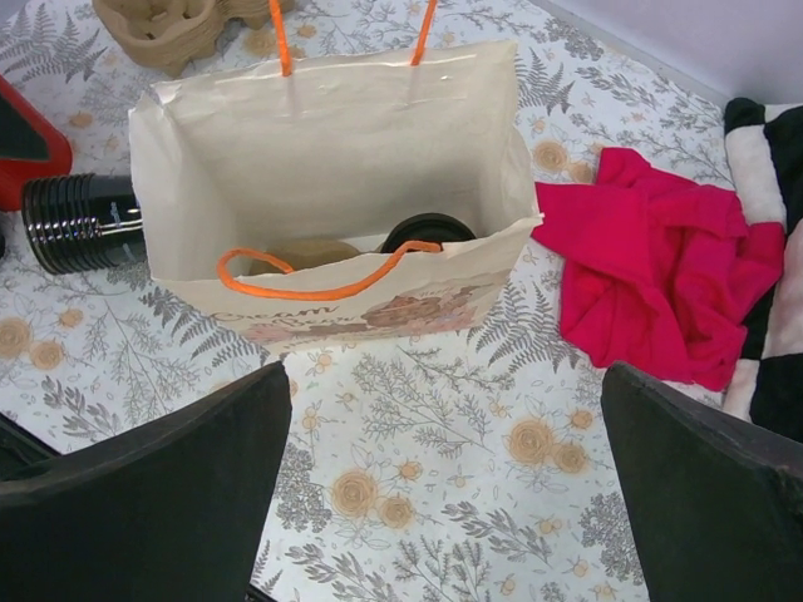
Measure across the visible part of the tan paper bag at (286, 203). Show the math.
True size ≈ 21.1 cm
Edge pixels: (145, 221), (530, 173)
Size in pixels = √((530 - 145)² + (221 - 173)²) = 388 px
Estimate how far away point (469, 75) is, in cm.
34.0
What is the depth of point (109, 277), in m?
0.533
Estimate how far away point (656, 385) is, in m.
0.121
